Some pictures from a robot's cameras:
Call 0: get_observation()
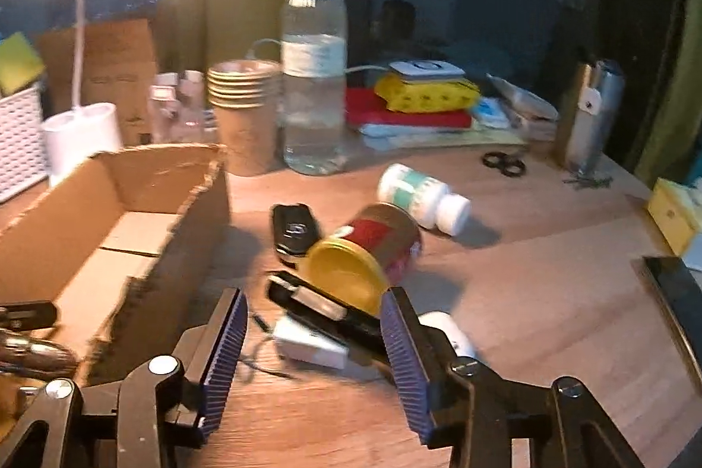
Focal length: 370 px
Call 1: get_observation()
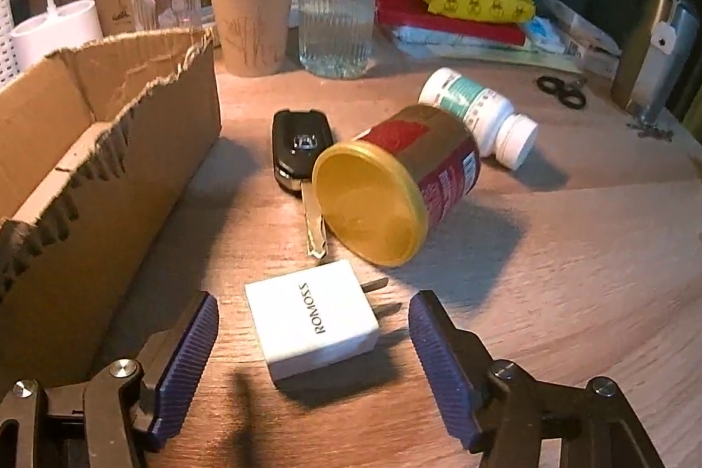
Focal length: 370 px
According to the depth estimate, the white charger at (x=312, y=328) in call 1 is 11.9 cm from the camera.
